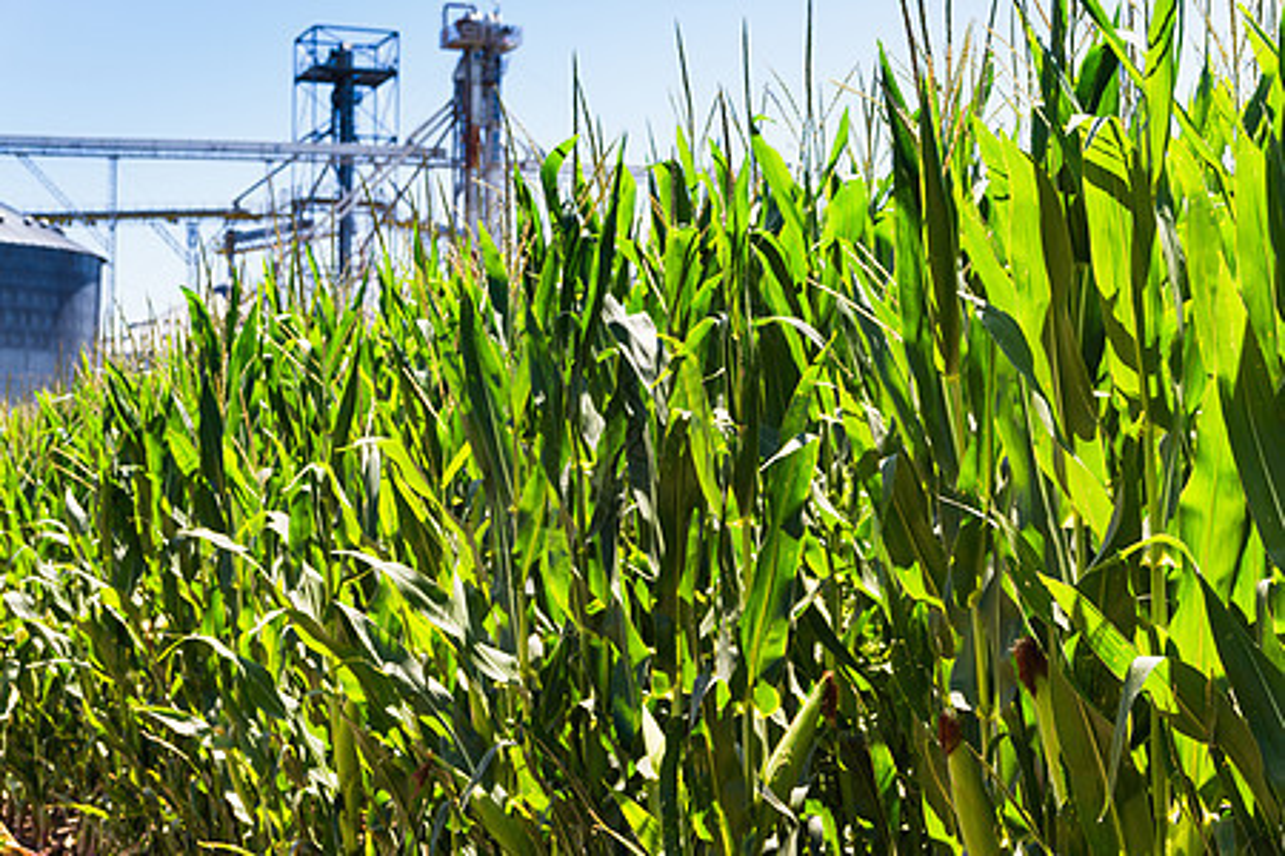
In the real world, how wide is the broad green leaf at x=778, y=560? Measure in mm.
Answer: about 74 mm
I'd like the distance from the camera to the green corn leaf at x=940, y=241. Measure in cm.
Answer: about 362 cm
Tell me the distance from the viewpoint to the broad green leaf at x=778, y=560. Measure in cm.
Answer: about 401 cm
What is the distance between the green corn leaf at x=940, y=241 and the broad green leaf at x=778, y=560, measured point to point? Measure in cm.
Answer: about 75 cm
